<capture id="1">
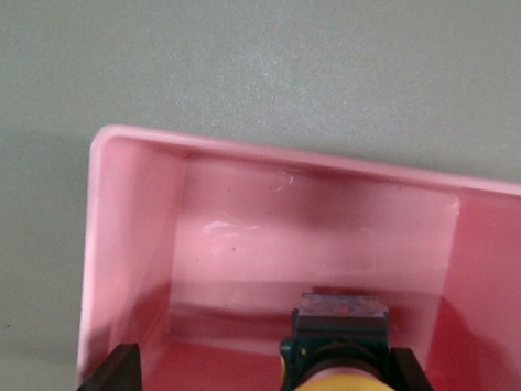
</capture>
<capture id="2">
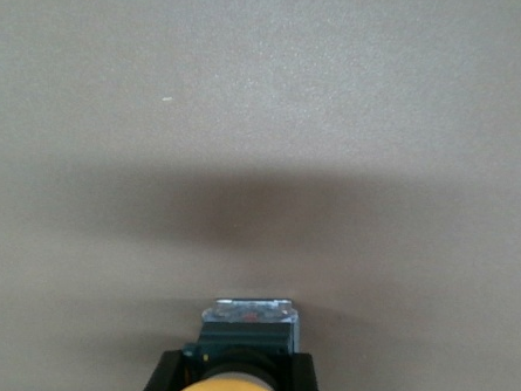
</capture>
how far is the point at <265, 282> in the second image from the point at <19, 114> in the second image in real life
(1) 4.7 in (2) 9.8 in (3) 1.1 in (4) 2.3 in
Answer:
1
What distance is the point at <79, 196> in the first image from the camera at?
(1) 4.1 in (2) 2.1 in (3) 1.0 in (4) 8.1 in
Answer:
4
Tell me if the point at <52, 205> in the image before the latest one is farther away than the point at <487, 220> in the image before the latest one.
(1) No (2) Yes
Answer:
2
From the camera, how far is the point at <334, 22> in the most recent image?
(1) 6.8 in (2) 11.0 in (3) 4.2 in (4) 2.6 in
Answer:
1
